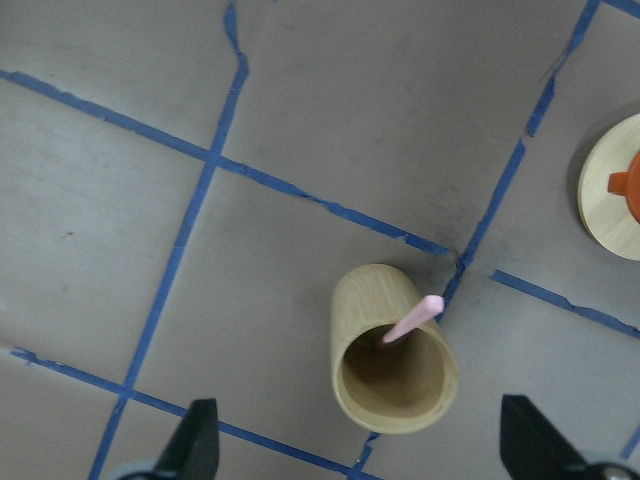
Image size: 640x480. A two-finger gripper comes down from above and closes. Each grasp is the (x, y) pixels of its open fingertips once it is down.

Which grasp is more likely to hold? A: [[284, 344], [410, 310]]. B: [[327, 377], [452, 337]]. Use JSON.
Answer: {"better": "B", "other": "slips"}

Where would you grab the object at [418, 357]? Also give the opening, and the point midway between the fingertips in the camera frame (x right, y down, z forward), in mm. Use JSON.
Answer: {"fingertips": [[320, 373], [448, 323]], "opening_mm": 90, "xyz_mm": [37, 73, 302]}

